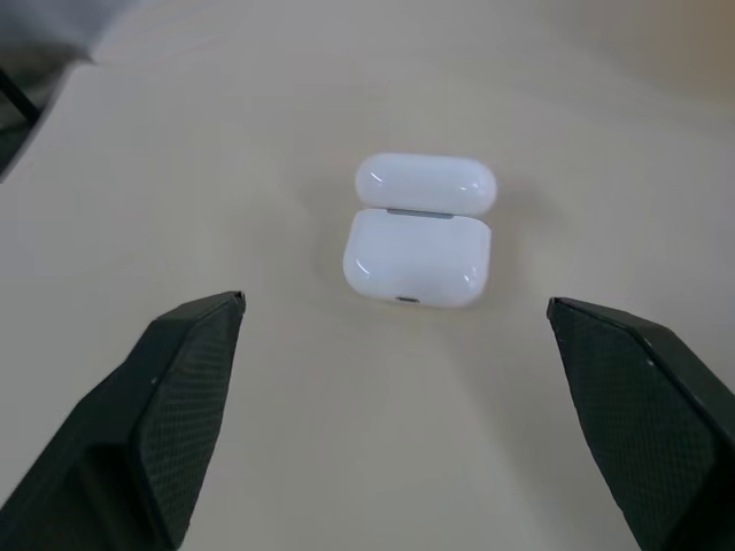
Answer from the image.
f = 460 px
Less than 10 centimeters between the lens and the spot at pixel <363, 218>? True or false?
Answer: false
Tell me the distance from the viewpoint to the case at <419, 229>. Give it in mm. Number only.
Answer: 164
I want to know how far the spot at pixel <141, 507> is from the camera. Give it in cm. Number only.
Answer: 6.0
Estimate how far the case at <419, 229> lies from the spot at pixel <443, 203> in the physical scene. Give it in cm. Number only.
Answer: 1.7
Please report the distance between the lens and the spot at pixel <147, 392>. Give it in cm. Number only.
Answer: 6.0
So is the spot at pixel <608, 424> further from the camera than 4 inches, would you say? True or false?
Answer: false
